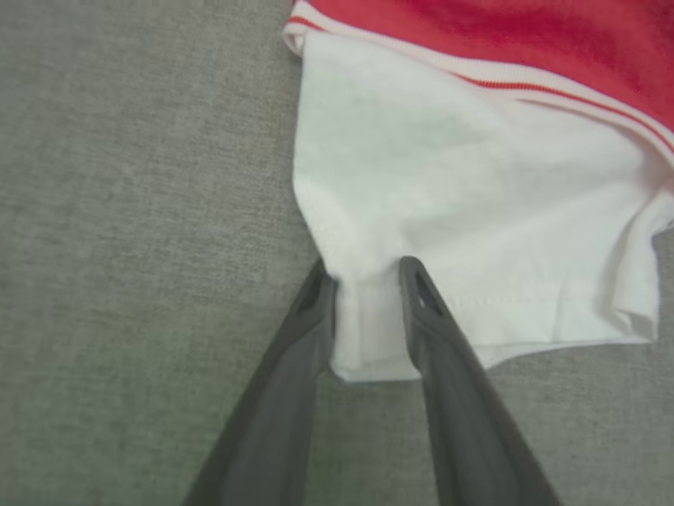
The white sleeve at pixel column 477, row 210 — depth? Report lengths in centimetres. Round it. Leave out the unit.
10
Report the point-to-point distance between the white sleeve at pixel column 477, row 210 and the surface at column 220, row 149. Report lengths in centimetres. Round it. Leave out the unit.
8
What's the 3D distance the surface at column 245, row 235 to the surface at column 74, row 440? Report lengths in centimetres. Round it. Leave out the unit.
6
